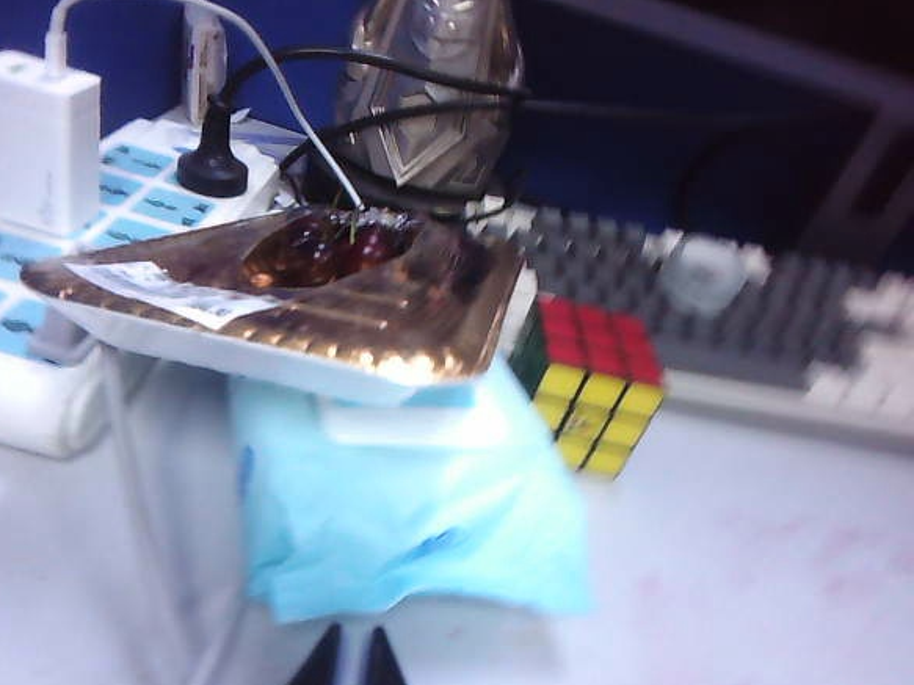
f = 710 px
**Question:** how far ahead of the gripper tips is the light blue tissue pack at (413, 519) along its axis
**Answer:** 0.110 m.

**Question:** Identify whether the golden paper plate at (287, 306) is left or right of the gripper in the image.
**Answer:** Left.

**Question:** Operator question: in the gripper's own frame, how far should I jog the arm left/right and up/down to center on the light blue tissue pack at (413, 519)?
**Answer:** Right: 0.004 m / down: 0.081 m.

